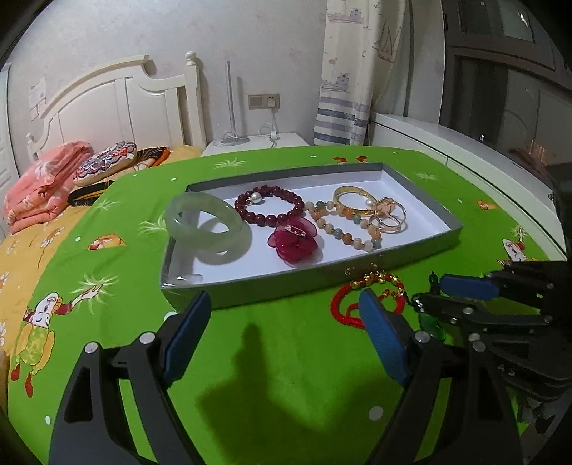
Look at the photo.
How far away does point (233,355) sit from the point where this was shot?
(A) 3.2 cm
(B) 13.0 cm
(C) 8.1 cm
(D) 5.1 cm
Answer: (B)
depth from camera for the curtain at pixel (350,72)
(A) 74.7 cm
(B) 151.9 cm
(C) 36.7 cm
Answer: (A)
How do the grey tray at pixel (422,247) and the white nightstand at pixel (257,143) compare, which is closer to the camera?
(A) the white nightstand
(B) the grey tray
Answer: (B)
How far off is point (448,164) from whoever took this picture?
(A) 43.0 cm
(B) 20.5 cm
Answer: (A)
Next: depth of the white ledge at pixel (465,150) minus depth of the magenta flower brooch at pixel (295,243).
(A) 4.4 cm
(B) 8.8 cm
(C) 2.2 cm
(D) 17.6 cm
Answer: (D)
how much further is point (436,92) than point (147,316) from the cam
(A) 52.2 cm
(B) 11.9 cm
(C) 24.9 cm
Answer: (A)
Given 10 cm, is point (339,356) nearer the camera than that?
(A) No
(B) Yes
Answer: (A)
